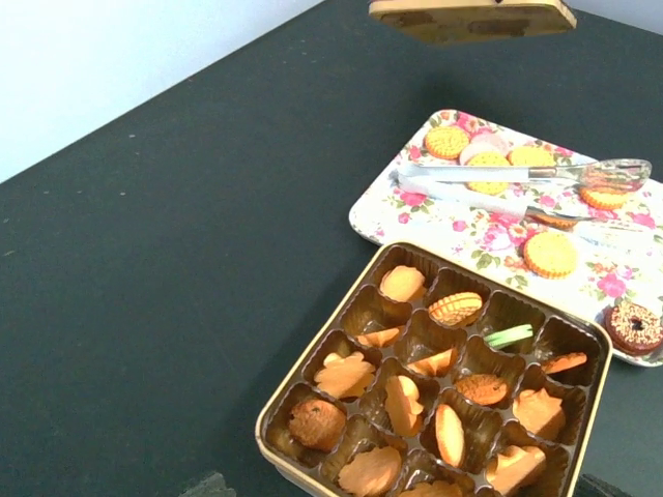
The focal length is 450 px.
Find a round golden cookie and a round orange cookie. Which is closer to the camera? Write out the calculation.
Round golden cookie: pixel (445, 140), depth ≈ 49.4 cm
Round orange cookie: pixel (604, 201), depth ≈ 44.7 cm
Comparison: 44.7 < 49.4
Closer to the camera: round orange cookie
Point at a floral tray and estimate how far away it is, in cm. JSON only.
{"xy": [638, 271], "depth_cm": 40.6}
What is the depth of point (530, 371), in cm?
30.8
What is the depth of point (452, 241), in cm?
42.3
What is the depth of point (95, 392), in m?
0.334
